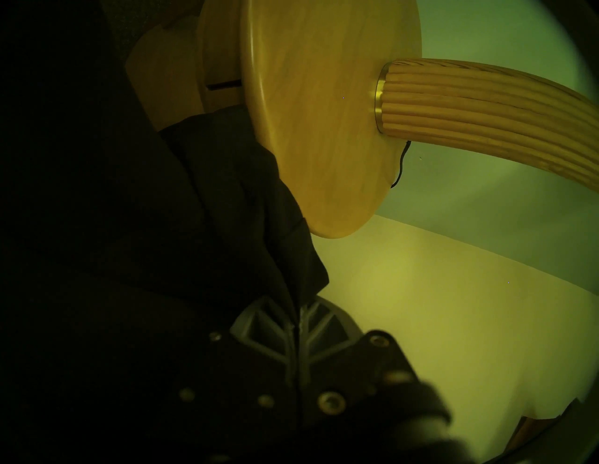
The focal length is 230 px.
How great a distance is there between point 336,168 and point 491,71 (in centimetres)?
22.0

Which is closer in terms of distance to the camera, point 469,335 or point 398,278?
point 469,335

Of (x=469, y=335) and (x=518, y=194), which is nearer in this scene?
(x=518, y=194)

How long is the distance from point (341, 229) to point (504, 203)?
29.55 inches

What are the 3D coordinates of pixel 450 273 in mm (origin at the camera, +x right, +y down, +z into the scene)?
(656, 186, 920)

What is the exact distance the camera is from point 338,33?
0.667 feet

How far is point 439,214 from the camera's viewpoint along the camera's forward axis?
936 mm

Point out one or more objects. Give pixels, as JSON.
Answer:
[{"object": "jacket", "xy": [195, 226]}]

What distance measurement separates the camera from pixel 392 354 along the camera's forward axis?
0.242 feet

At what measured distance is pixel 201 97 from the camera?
240 mm

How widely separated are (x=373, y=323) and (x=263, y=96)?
0.957m

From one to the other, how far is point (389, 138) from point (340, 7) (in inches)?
9.50

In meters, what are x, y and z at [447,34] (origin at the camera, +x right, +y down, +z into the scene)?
(0.359, -0.472, 0.426)

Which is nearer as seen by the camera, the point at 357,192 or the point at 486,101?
the point at 486,101

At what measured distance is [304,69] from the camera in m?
0.187

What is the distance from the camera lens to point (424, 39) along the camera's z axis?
469mm

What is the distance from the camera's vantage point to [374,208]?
17.36 inches

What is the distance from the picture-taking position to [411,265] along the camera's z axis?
99.9 centimetres
